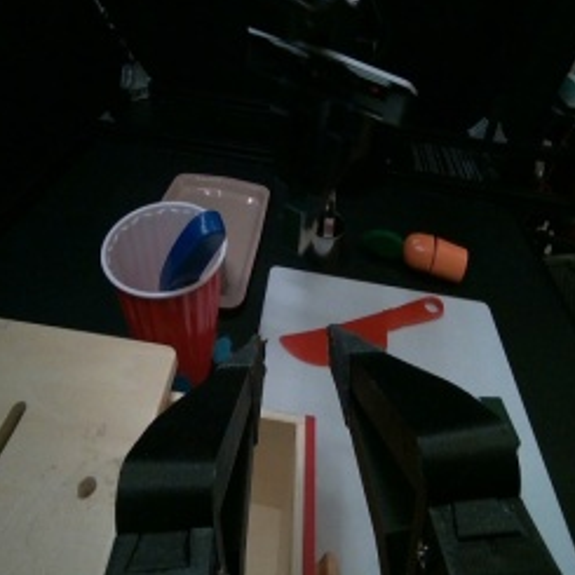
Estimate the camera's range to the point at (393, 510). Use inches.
4.0 in
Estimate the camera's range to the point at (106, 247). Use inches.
10.4 in
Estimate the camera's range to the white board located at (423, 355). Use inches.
13.9 in
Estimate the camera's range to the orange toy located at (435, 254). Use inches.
15.9 in
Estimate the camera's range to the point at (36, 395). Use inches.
7.5 in
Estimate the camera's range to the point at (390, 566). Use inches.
3.8 in
